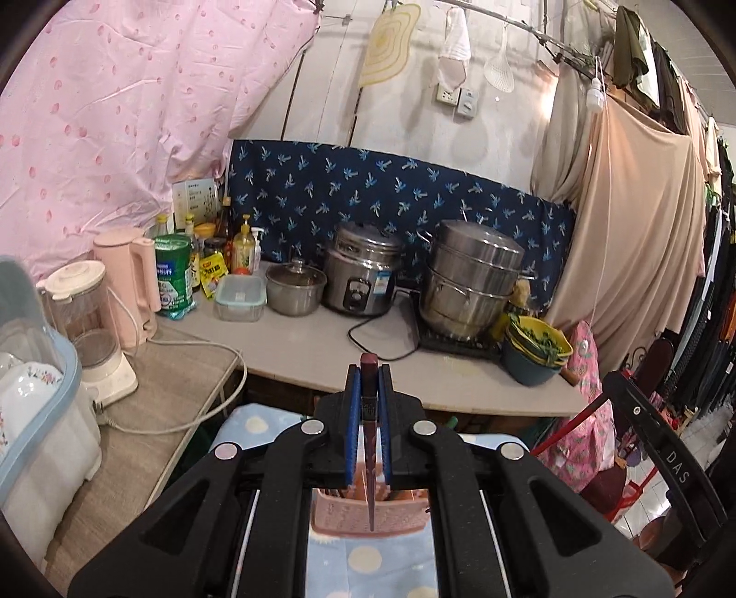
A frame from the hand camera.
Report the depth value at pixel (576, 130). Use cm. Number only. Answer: 79.0
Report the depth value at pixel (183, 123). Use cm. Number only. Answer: 60.1
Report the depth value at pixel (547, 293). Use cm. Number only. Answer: 99.2
